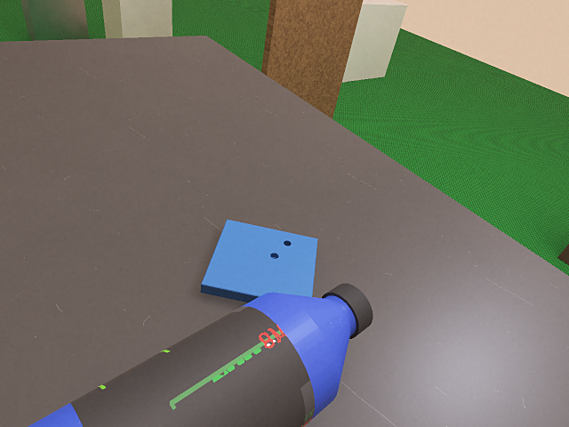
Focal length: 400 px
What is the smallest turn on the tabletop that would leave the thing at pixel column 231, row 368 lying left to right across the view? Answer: 41 degrees.
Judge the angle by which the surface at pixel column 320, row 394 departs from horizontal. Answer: 68 degrees.
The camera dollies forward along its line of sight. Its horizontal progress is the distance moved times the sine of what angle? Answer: 52 degrees.
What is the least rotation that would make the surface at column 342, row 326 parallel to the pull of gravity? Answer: 43 degrees.
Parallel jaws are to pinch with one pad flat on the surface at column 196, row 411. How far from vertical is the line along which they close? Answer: 17 degrees.
